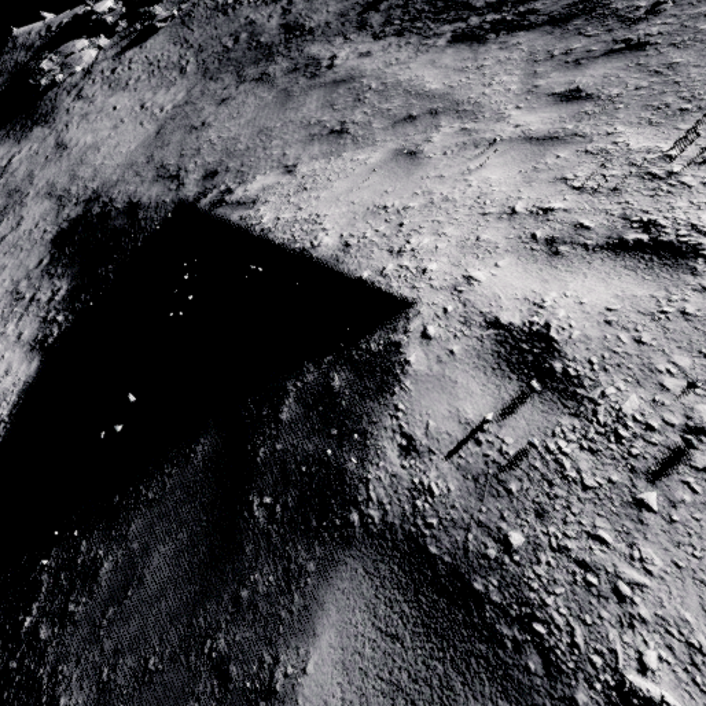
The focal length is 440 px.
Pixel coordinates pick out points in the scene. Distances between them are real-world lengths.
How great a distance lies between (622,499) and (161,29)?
71.9 ft

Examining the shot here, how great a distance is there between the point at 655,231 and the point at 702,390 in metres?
1.21

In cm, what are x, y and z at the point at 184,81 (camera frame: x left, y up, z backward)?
(524, 853, -1339)

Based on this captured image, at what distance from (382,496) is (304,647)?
2.12ft

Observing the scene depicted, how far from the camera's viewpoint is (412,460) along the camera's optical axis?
83.3 inches

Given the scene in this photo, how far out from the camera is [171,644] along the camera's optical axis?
7.68 feet

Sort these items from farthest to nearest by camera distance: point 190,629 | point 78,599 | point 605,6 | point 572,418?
point 605,6 > point 78,599 > point 190,629 > point 572,418

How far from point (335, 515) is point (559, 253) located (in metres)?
2.02

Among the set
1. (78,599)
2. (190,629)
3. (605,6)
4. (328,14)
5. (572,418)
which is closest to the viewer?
(572,418)

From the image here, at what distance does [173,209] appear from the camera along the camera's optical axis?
8255 millimetres

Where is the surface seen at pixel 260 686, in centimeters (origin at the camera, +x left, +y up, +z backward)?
(36, -132, -189)

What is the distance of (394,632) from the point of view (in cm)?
173

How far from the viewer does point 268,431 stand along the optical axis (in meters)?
2.94

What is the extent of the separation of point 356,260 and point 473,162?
5.87 ft

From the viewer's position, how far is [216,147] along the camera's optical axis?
9.21m

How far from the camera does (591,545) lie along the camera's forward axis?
1608 mm

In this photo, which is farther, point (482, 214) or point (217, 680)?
point (482, 214)

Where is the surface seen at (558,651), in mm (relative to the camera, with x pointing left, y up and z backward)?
(-672, -962, -1478)

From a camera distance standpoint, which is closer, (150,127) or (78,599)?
(78,599)

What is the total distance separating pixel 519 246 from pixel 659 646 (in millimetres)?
2190

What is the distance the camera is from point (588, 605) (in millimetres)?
1509

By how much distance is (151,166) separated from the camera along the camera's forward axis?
10.1m

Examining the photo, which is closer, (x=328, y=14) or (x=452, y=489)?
(x=452, y=489)
